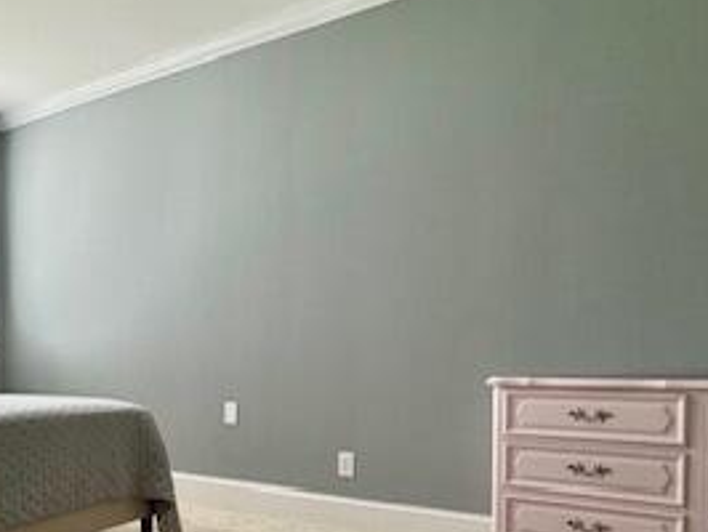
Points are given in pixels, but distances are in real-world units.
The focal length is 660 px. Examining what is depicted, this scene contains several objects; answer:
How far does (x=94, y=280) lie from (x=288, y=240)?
133 cm

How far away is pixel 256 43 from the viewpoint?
138 inches

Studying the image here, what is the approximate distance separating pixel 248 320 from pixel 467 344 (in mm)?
1061

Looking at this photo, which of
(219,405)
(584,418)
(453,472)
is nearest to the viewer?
(584,418)

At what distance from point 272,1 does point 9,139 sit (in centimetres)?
215

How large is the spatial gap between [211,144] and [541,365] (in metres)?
1.93

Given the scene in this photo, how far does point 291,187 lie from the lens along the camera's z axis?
10.9ft

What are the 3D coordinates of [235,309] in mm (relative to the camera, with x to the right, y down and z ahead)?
(-630, 231, 3363)

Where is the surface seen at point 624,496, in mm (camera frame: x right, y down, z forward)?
(801, 743, 2266)

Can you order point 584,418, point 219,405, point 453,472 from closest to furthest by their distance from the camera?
1. point 584,418
2. point 453,472
3. point 219,405

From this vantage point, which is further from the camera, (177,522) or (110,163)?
(110,163)

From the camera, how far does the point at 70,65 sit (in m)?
3.63

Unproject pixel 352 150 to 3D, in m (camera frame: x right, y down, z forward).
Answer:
(-0.06, -0.50, 3.22)

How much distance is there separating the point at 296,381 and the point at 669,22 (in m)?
1.90

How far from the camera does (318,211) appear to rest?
3245mm

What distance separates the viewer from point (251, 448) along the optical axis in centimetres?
323

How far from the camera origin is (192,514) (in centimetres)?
303

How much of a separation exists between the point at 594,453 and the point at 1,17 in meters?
3.08

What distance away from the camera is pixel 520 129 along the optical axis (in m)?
2.95

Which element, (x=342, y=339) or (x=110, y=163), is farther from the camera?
(x=110, y=163)

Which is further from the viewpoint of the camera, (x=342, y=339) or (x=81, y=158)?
(x=81, y=158)

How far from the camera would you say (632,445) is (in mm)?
2279

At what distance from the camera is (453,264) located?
9.76 feet
